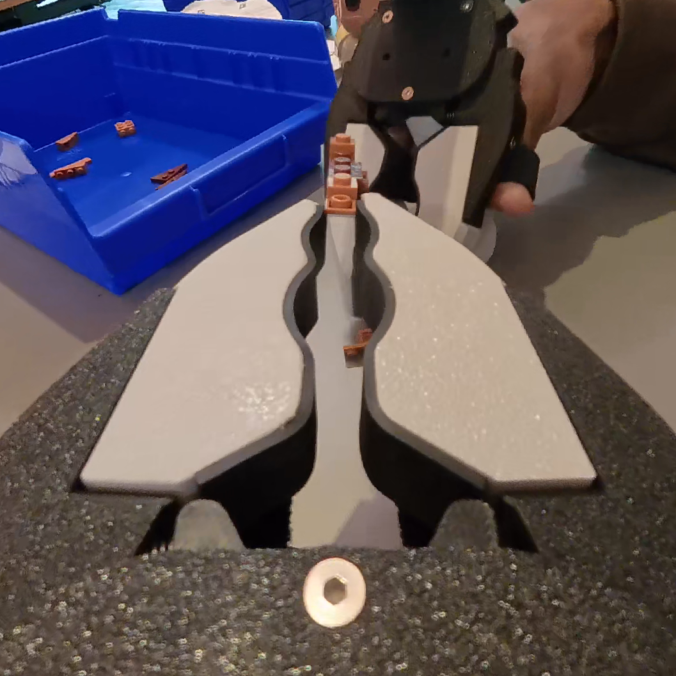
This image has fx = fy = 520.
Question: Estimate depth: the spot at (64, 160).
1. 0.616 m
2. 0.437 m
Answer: 2

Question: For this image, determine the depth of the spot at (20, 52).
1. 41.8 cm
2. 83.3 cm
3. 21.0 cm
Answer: 1

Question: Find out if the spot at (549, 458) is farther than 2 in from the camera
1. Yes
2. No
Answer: 1

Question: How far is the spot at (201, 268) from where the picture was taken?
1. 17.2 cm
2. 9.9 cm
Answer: 2

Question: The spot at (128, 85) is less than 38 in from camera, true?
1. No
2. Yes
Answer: 2

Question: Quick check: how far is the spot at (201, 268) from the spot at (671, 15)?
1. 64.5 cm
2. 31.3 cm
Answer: 2

